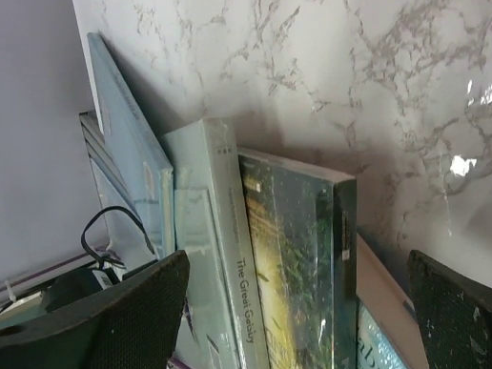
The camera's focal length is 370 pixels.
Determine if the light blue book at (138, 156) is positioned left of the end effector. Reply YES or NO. YES
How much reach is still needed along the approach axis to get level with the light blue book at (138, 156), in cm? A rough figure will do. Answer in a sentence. The approach depth from the fingertips to the light blue book at (138, 156) is about 17 cm.
